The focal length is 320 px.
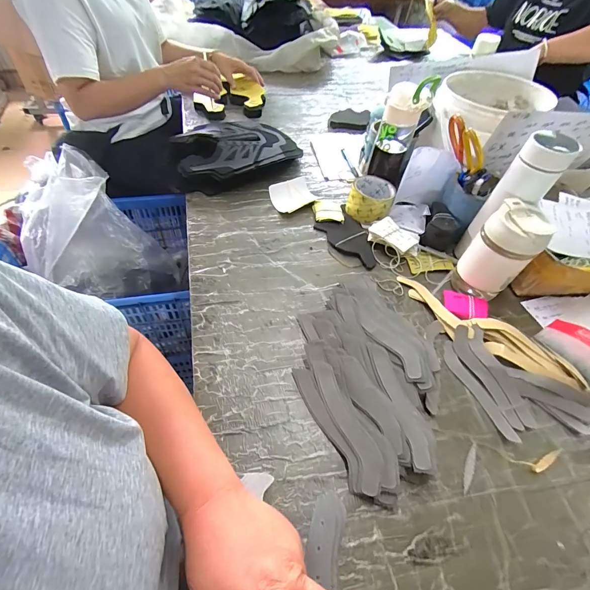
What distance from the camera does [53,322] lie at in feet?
0.772

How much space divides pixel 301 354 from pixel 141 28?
1.159 m

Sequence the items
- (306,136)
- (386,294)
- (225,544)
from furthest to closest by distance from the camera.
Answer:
1. (306,136)
2. (386,294)
3. (225,544)

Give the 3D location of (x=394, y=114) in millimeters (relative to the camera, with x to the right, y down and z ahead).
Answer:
(179, -328, 608)

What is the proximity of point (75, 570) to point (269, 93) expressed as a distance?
1166 millimetres

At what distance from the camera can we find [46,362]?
8.24 inches

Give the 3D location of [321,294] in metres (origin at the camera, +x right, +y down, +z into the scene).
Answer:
(0.043, -0.001, 0.559)

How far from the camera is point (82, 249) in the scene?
2.844 ft

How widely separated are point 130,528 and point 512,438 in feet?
1.467

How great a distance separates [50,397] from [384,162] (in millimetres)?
686

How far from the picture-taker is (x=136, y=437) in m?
0.258

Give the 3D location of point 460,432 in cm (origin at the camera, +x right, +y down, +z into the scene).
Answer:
(21.3, 18.0, 44.0)

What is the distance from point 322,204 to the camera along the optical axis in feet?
2.295

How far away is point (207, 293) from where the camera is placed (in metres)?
0.530

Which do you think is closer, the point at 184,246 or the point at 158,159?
the point at 158,159

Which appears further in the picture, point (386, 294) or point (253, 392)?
point (386, 294)

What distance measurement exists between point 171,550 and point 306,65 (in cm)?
134.7

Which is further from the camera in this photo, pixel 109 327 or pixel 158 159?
pixel 158 159

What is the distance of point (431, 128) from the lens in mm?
740

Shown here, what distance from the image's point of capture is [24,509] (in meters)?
0.168

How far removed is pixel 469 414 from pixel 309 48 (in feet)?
3.890

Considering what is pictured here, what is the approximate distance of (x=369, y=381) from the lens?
441mm

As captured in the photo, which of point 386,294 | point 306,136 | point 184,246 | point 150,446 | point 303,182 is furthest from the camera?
point 184,246
